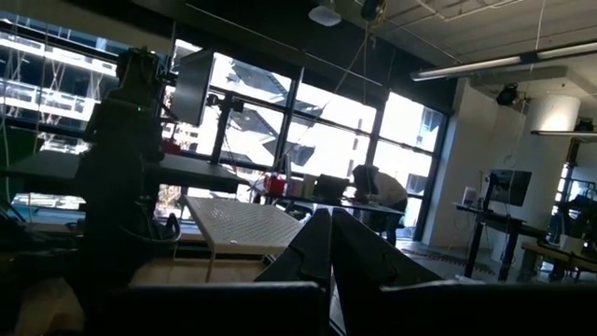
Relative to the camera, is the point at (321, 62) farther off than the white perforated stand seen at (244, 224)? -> Yes
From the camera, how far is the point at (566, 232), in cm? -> Close to 234.5 centimetres.
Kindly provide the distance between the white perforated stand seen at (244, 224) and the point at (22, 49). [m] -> About 3.404 metres, straight-line.
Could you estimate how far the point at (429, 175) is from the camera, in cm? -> Around 484.1 centimetres.
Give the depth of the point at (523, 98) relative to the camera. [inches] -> The camera is 187.3 inches from the point at (523, 98).
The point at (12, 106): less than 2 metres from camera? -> No
